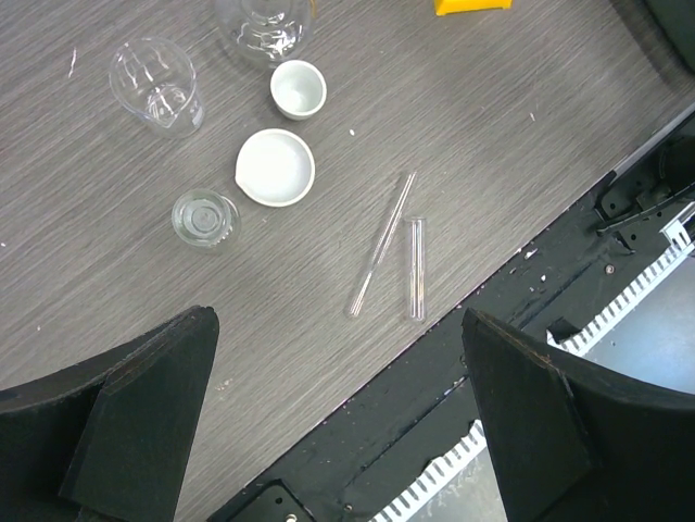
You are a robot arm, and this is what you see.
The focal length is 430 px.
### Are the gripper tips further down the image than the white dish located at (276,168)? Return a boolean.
true

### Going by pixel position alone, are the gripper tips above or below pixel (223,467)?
above

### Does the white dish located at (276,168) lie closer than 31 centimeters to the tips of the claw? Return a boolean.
true

